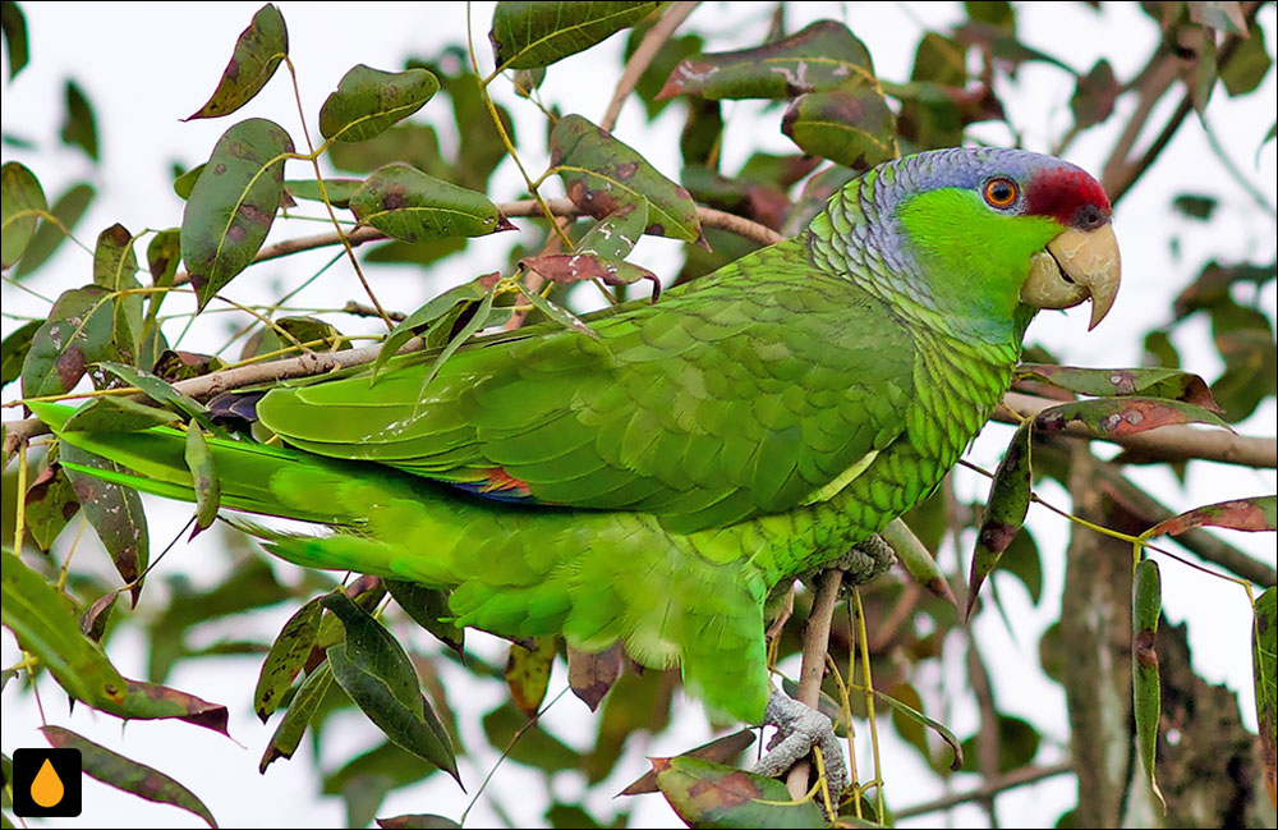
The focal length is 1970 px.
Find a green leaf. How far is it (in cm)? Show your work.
Pixel: (1147, 664)
Edge pixels: (1147, 559), (1164, 807)
Apparent size = sqrt((1164 - 1147)^2 + (807 - 559)^2) = 249 px
Physical size ≈ 7.0 cm
Distance from the camera = focal length * physical size / apparent size = 1970 * 7.0 / 249 = 55.4 cm
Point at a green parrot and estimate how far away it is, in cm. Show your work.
Pixel: (683, 425)
Edge pixels: (84, 471), (1112, 279)
Apparent size = sqrt((1112 - 84)^2 + (471 - 279)^2) = 1046 px
Physical size ≈ 32.5 cm
Distance from the camera = focal length * physical size / apparent size = 1970 * 32.5 / 1046 = 61.2 cm
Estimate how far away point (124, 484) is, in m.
0.557
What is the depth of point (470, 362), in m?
0.608
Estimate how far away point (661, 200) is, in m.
0.589
